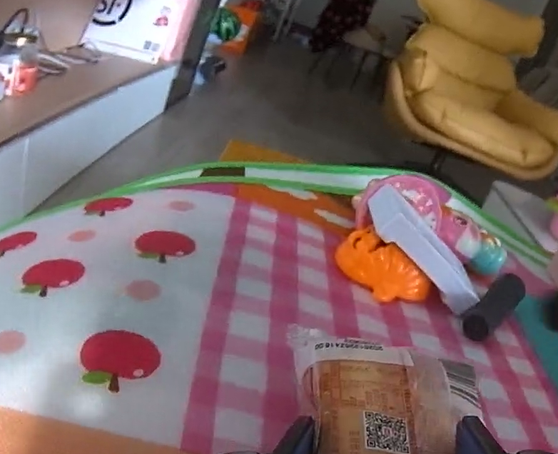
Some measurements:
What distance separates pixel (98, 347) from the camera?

approximately 189 millimetres

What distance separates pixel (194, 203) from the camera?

approximately 314 millimetres

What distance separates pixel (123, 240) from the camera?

approximately 261 millimetres

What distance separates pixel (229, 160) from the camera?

approximately 427 millimetres

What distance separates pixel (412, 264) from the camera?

approximately 287 millimetres

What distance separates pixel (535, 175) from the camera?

approximately 1841 millimetres

